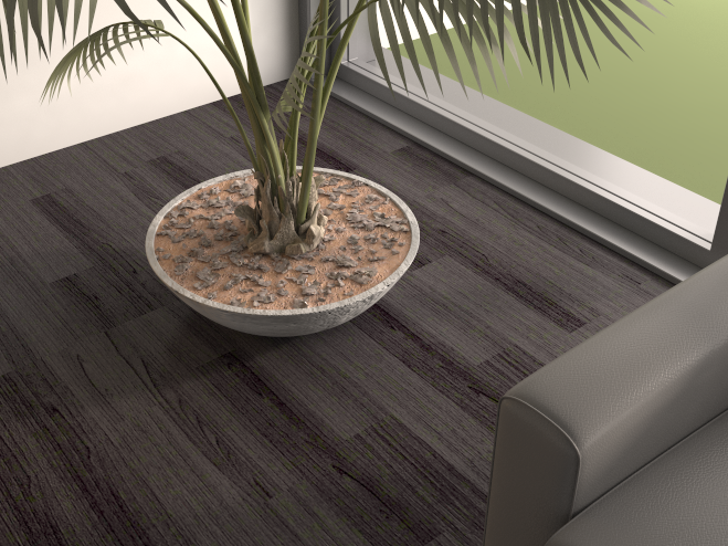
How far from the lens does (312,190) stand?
2.17m

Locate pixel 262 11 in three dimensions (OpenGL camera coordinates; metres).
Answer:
(-0.34, 0.86, -3.18)

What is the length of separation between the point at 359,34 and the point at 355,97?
0.30 metres

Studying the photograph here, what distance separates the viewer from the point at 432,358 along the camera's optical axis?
85.3 inches

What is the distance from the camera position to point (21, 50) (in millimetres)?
2723

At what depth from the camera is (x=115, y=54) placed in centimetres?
292

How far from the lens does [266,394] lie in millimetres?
2067

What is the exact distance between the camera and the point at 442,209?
2.68 meters

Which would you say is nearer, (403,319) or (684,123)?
(403,319)

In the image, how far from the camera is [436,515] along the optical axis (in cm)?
181

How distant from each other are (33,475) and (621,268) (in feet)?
4.77

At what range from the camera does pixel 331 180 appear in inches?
95.9

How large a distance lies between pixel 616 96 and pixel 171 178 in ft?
4.99

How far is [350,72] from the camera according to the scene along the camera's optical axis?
3.28 meters

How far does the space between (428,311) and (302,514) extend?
665 mm

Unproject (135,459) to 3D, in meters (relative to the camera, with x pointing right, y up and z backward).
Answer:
(-0.44, -0.36, -1.91)

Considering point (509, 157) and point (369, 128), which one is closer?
point (509, 157)

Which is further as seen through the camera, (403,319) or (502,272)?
(502,272)

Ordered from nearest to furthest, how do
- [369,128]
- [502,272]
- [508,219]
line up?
[502,272]
[508,219]
[369,128]

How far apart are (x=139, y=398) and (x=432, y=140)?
4.32 ft

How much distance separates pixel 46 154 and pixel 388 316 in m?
1.28

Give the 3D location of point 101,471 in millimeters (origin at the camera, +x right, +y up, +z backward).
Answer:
(-502, -378, -1884)

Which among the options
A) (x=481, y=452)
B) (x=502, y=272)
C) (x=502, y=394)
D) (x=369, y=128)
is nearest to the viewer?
(x=481, y=452)
